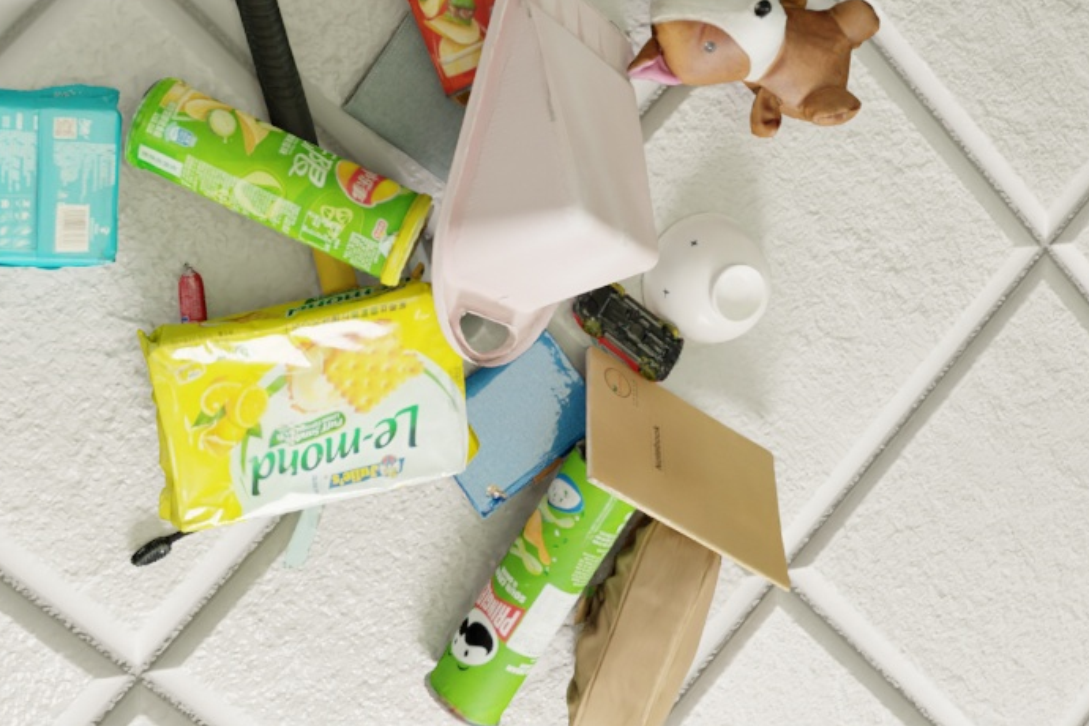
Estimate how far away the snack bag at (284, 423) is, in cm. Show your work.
Edge pixels: (156, 429), (464, 373)
Actual size across the line of sight ≈ 23.1 cm
Size in the image = √((464 − 156)² + (429 − 373)²) = 313 px
Focal length ≈ 1450 px
Distance from the camera = focal length × actual size / size in the image = 1450 × 23.1 / 313 = 107.0 cm
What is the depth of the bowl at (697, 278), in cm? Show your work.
Edge pixels: (705, 213), (705, 344)
Actual size across the line of sight ≈ 11.1 cm
Size in the image = 344 − 213 = 131 px
Distance from the camera = focal length × actual size / size in the image = 1450 × 11.1 / 131 = 122.9 cm
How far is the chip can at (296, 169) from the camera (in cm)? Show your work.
Edge pixels: (134, 114), (416, 245)
Actual size across the line of sight ≈ 22.3 cm
Size in the image = √((416 − 134)² + (245 − 114)²) = 311 px
Distance from the camera = focal length × actual size / size in the image = 1450 × 22.3 / 311 = 104.0 cm
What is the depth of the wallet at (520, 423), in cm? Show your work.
Edge pixels: (455, 480), (584, 383)
Actual size across the line of sight ≈ 13.1 cm
Size in the image = √((584 − 455)² + (480 − 383)²) = 161 px
Distance from the camera = focal length × actual size / size in the image = 1450 × 13.1 / 161 = 118.0 cm
